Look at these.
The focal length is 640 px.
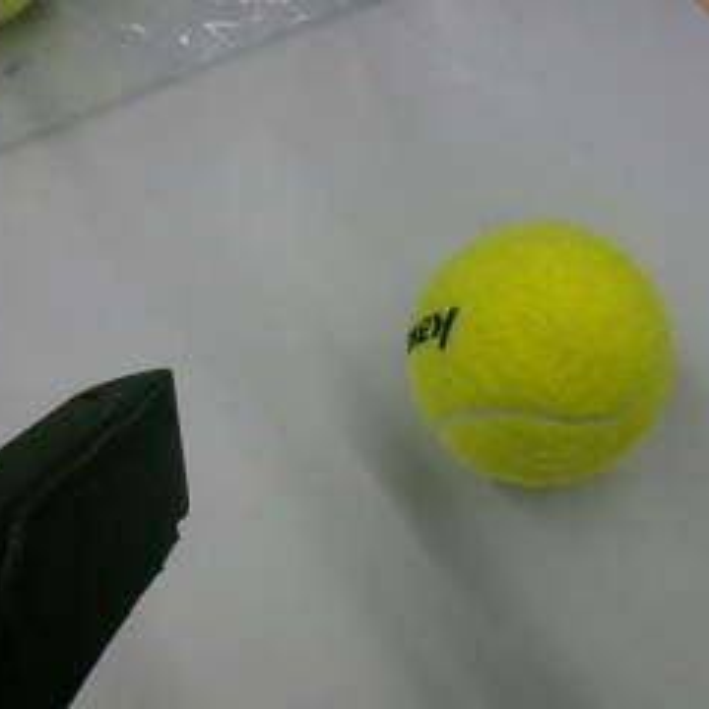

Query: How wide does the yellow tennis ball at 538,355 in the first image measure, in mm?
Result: 59 mm.
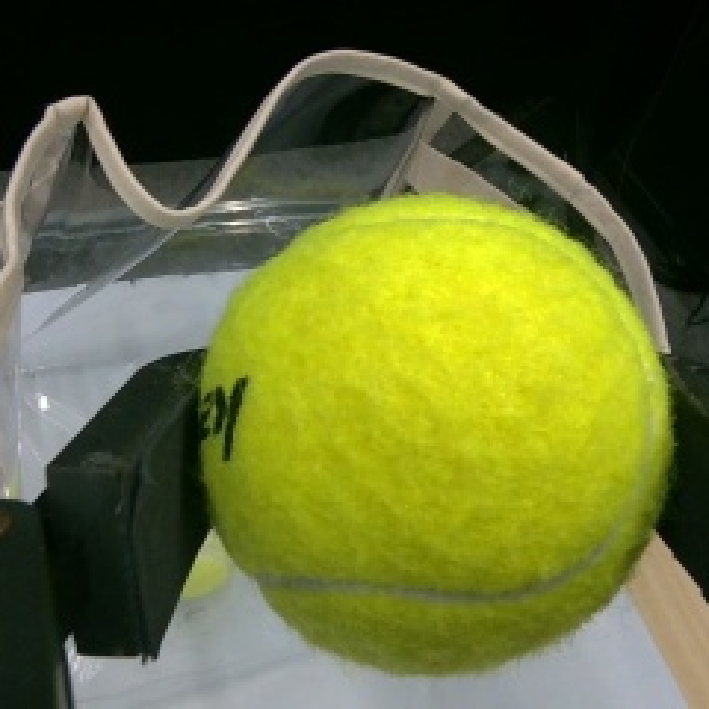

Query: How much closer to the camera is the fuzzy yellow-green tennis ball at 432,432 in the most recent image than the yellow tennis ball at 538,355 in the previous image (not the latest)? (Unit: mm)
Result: 59 mm.
